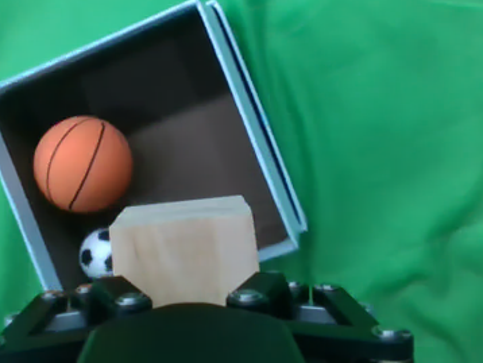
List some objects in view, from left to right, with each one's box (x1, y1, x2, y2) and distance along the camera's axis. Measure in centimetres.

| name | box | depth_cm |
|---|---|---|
| orange basketball | [34, 116, 132, 213] | 35.6 |
| black and white ball | [80, 228, 113, 279] | 38.1 |

